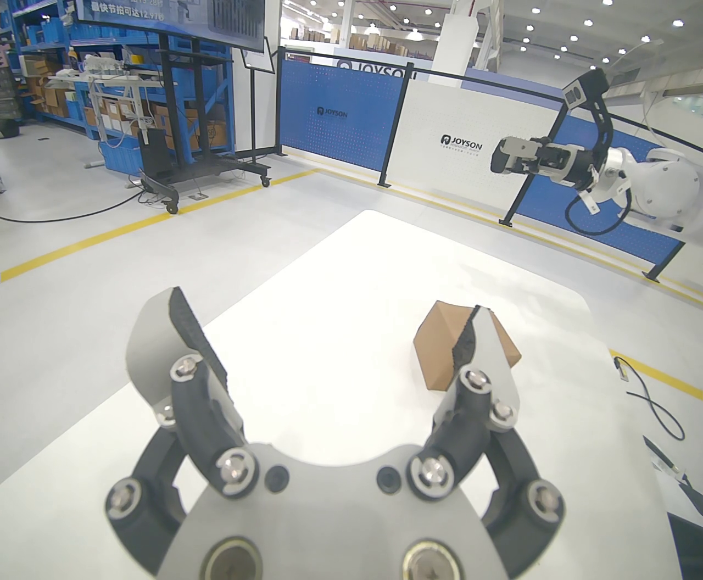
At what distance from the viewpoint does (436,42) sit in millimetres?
3514

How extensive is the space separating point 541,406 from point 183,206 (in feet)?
7.496

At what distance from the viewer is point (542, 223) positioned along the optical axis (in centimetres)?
262.5

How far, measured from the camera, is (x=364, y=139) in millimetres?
3007

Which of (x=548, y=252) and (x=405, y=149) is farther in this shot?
(x=405, y=149)

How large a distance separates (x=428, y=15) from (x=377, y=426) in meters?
5.654

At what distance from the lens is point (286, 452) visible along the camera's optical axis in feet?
0.787

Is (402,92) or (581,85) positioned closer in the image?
(581,85)

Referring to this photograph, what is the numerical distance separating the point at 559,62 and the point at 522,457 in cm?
649.3

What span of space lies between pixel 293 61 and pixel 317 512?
3.981m

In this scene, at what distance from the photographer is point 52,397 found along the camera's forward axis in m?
0.774

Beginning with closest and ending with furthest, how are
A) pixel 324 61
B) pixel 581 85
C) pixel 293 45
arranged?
pixel 581 85
pixel 324 61
pixel 293 45

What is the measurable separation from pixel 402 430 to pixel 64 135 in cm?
497.0

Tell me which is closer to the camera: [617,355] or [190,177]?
[617,355]

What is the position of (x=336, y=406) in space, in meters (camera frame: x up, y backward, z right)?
(-0.122, -0.287, 0.001)

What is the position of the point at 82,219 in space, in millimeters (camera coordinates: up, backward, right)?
(486, -1591, -1633)

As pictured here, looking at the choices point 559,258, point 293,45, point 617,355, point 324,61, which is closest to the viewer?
point 617,355

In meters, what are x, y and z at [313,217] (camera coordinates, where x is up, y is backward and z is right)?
(0.632, -2.140, -0.185)

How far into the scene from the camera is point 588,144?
6.891 feet

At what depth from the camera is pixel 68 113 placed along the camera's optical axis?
3135 millimetres

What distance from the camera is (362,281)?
0.481m

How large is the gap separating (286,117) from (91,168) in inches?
87.08

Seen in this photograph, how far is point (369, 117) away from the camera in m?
2.857
